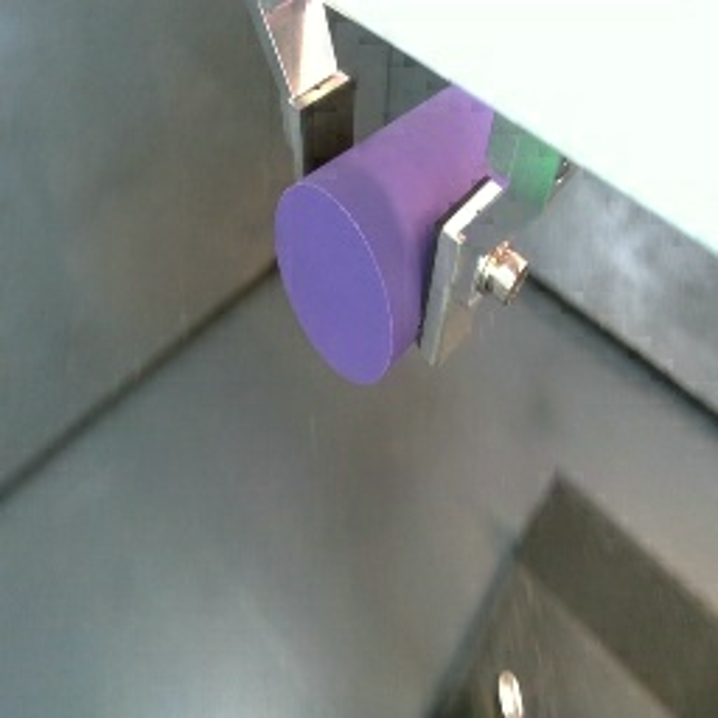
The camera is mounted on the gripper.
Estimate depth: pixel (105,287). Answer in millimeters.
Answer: 247mm
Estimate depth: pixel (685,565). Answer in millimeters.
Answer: 232mm
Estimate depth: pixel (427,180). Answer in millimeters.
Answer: 132mm
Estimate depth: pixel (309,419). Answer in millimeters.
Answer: 260mm
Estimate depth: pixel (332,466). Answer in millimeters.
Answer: 247mm
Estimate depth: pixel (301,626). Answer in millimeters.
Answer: 207mm
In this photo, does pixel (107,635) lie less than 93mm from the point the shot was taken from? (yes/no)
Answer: no
